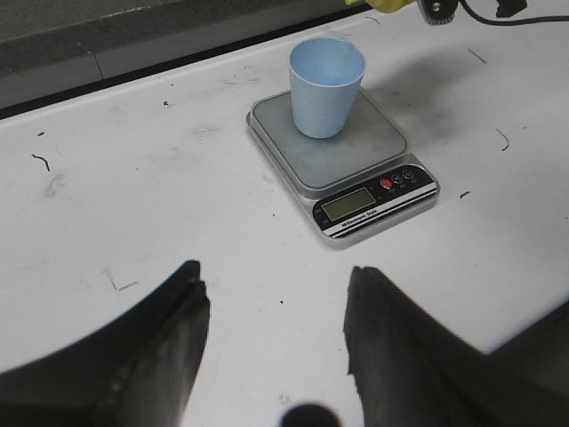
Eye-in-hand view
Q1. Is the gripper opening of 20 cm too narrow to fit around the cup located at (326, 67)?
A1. no

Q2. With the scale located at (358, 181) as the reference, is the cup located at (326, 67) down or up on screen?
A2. up

